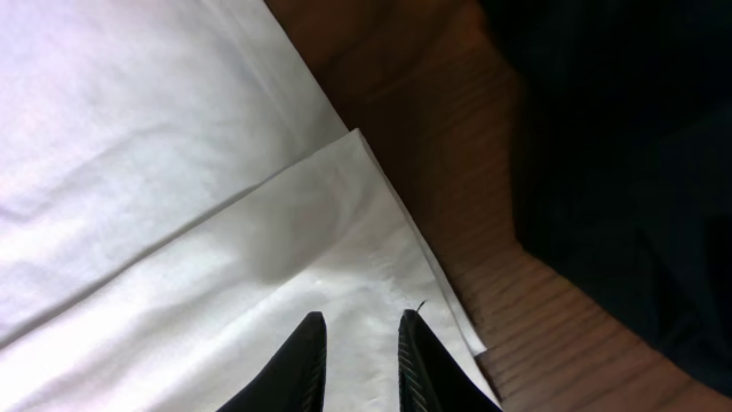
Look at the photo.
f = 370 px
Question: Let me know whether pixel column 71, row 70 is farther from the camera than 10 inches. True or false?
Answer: false

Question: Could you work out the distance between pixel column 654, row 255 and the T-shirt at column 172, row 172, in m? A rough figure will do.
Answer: 0.19 metres

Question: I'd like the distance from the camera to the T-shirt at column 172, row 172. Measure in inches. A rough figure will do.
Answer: 6 inches

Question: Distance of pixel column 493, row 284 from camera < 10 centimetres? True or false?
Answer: false

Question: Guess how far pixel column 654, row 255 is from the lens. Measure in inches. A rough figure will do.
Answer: 5 inches

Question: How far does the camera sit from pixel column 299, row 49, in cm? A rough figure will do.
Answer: 15 centimetres

